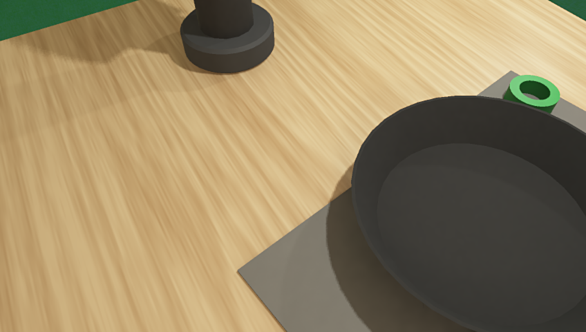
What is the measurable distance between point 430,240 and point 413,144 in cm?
10.4

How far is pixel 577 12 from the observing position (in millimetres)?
2259

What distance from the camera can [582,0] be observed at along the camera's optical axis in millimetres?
2331

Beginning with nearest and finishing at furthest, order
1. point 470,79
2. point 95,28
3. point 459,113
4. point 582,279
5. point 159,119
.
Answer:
point 582,279
point 459,113
point 159,119
point 470,79
point 95,28

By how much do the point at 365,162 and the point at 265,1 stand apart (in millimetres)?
354

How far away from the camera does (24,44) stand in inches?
22.79

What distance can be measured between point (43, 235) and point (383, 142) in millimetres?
324

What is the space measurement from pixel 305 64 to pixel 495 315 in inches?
13.60

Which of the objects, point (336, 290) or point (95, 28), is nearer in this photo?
point (336, 290)

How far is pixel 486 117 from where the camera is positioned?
0.437 m

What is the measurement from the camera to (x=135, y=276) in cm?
37.0

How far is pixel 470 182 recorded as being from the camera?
1.368 feet

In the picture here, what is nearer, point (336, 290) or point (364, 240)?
point (336, 290)

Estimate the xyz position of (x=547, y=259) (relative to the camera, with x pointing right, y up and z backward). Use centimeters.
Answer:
(21.3, -7.8, -36.6)

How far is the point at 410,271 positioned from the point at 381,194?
7.9 centimetres

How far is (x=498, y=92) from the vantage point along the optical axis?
1.647 feet

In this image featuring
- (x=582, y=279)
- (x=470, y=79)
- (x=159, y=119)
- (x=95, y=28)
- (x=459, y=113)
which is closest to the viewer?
(x=582, y=279)

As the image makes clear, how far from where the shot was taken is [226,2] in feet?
1.593

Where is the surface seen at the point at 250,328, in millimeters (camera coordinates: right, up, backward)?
(-33, -126, -341)

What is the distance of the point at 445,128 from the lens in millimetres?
442

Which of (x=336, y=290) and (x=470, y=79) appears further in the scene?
(x=470, y=79)

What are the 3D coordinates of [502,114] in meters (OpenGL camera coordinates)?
(0.206, 0.051, -0.432)

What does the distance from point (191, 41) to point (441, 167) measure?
12.51 inches
